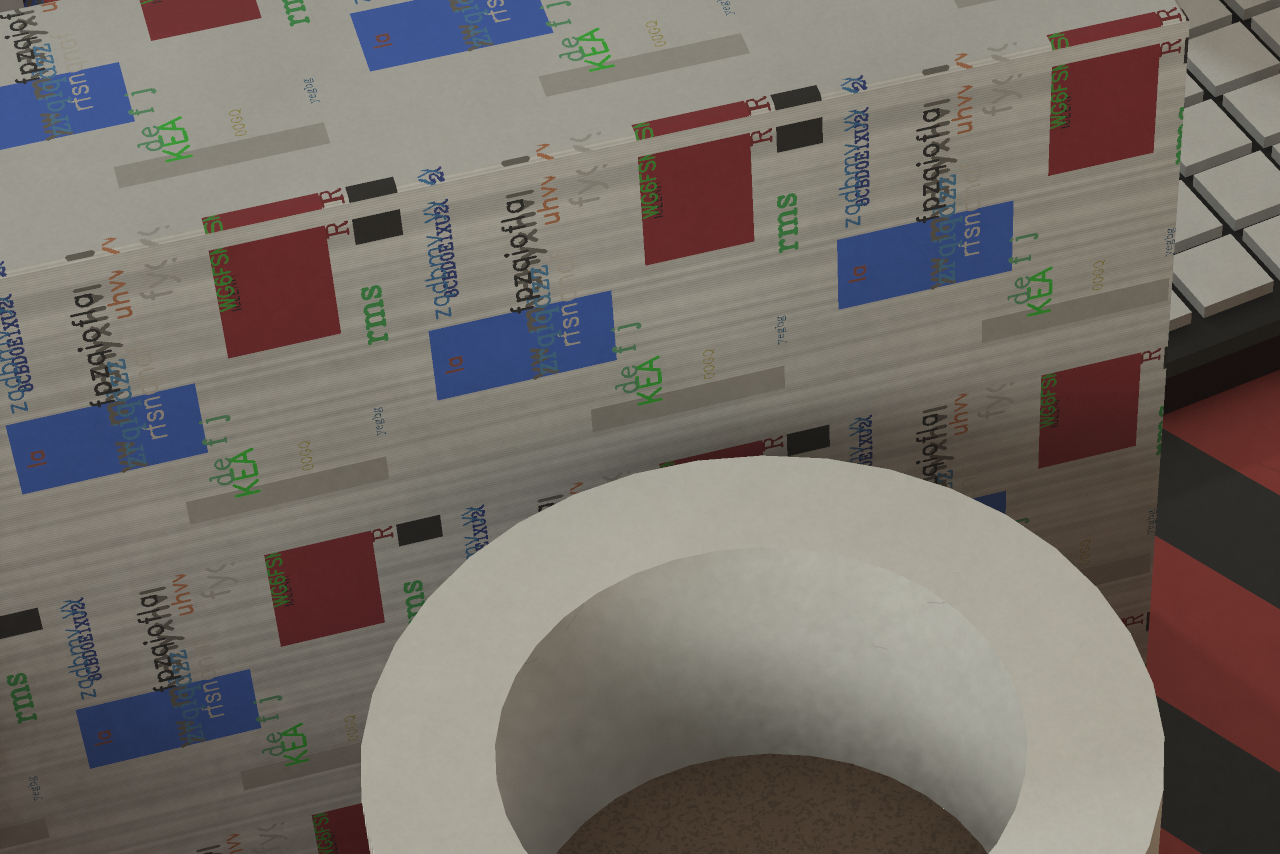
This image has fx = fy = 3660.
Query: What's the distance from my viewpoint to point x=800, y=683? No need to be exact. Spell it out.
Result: fifty-seven centimetres
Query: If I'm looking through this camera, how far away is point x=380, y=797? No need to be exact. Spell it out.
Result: fifty-two centimetres
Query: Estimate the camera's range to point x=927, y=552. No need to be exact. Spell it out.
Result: fifty-five centimetres
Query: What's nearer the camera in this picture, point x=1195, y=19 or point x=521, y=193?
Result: point x=521, y=193
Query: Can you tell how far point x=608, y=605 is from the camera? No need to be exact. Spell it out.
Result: fifty-five centimetres
